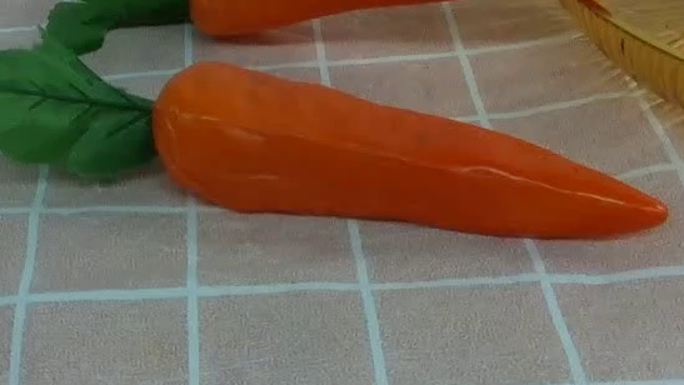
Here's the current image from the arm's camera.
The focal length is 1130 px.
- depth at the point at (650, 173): 355 millimeters
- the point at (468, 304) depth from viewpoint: 311 millimeters
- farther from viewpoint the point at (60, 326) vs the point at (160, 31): The point at (160, 31)
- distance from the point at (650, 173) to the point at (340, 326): 111 millimeters
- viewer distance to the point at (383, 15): 430 millimeters
